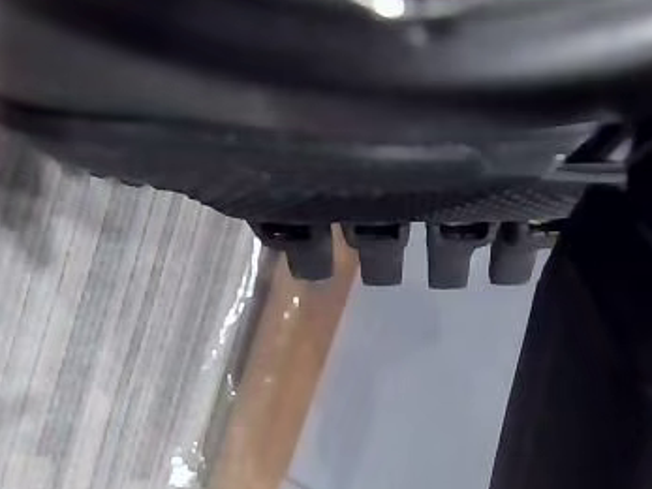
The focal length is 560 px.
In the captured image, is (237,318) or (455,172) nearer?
(455,172)

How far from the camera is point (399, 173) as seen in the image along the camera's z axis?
62 mm

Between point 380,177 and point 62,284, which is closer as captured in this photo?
point 380,177

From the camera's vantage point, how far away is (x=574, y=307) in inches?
1.90

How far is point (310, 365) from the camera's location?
586mm

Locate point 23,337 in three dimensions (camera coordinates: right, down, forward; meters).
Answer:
(-0.300, 0.097, 0.616)

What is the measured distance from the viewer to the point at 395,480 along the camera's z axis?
16.24 inches

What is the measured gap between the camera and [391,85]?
4.9 cm

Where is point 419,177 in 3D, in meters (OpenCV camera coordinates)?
(0.010, -0.007, 0.063)

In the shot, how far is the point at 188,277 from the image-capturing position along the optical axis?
69.2 centimetres

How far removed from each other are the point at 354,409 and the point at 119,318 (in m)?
0.305

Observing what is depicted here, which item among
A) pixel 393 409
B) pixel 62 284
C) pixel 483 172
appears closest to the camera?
pixel 483 172

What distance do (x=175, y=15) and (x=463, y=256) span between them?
0.121 metres

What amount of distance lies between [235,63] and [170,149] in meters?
0.016

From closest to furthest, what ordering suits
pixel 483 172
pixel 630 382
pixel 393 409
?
pixel 630 382 → pixel 483 172 → pixel 393 409

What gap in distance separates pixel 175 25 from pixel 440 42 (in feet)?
0.067

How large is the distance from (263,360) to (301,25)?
66.7cm

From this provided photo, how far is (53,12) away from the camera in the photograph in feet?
0.164

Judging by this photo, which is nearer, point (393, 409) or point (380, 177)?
point (380, 177)

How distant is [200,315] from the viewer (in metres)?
0.704

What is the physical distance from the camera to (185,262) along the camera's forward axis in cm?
68.9

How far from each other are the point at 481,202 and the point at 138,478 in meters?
0.714

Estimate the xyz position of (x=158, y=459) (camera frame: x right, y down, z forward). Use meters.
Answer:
(-0.201, 0.262, 0.695)
